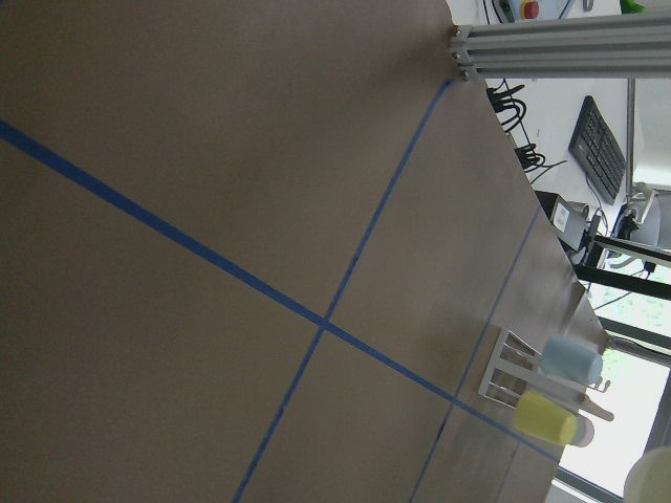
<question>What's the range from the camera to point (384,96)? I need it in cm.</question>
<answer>About 52.5 centimeters</answer>
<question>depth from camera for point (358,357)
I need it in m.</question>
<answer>About 0.572 meters</answer>
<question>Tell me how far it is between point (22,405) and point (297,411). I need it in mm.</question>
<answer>About 260 millimeters</answer>
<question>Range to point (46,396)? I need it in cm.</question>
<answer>About 35.1 centimeters</answer>
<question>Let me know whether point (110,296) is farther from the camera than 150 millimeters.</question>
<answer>Yes</answer>
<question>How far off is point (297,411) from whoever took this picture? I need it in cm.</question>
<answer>About 52.0 centimeters</answer>
